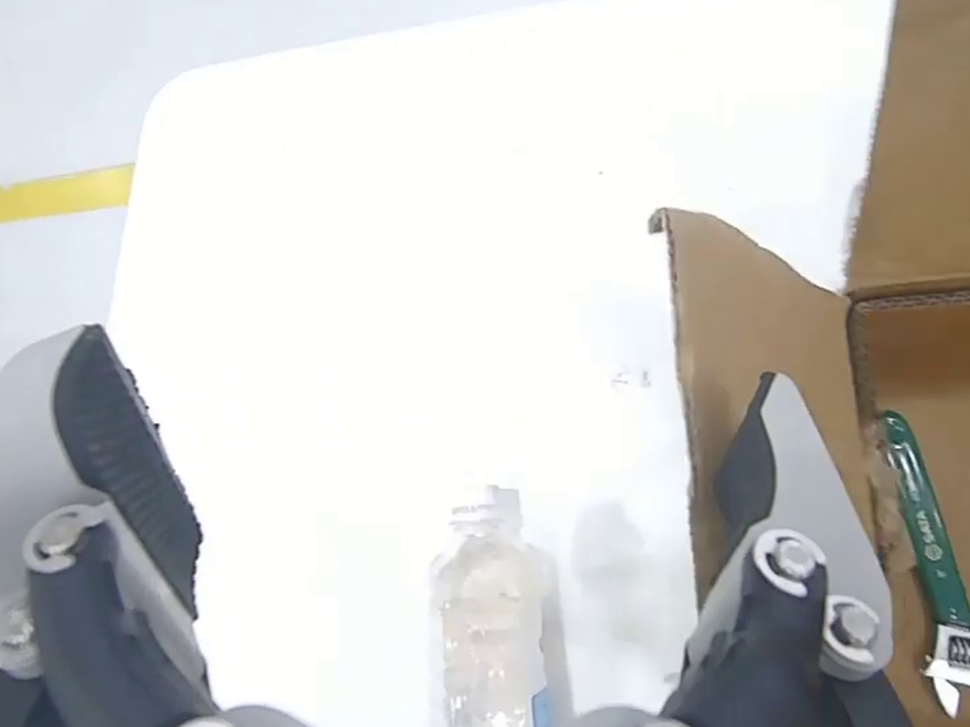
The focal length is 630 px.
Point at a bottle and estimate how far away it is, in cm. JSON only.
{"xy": [490, 623], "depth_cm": 37.1}
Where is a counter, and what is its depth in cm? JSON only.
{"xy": [412, 203], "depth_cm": 45.6}
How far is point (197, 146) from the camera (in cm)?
52.9
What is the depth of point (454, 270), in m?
0.434
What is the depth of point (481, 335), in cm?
41.7
